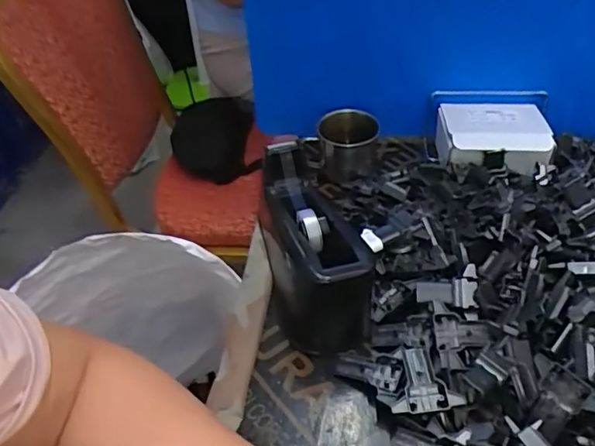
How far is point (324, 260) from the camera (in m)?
0.491
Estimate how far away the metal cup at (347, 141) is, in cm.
68.1
